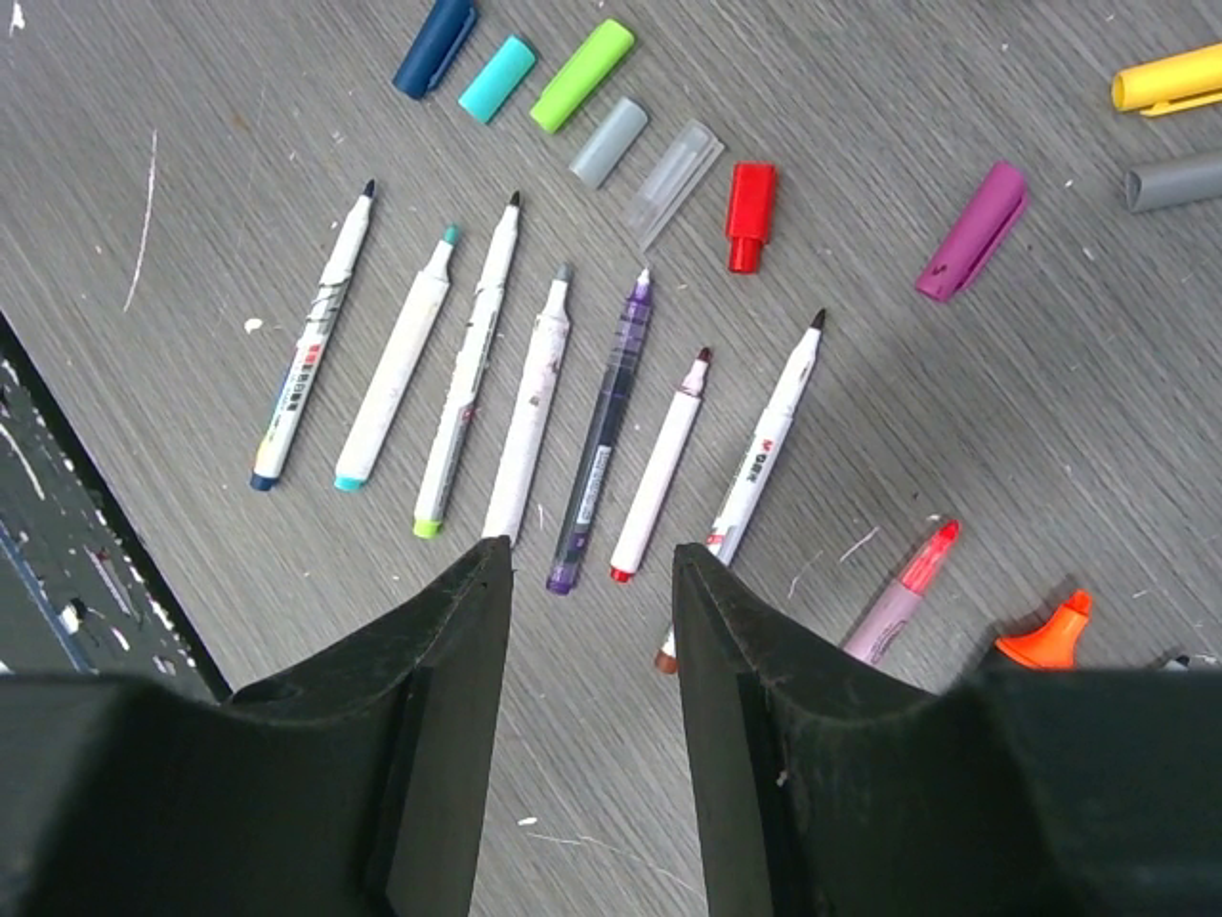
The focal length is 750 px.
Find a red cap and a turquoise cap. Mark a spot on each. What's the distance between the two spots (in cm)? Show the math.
Red cap: at (753, 190), depth ≈ 23.9 cm
Turquoise cap: at (510, 62), depth ≈ 26.2 cm
Difference in the image plane ≈ 9.7 cm
Depth difference = 26.2 − 23.9 = 2.3 cm
Total distance = √(difference in the image plane² + depth difference²) = √(9.7² + 2.3²) = 10.0 cm
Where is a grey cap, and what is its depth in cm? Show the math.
Location: (625, 123)
Edges: (580, 180), (637, 106)
Size in pixels = √((637 − 580)² + (180 − 106)²) = 93 px
Actual size ≈ 3.0 cm
Depth = focal length × actual size / size in pixels = 750 × 3.0 / 93 = 24.2 cm
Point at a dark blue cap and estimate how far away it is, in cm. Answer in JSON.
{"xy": [417, 85], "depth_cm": 27.5}
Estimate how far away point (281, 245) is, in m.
0.308
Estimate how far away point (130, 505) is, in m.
0.348
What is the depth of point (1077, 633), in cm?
22.2
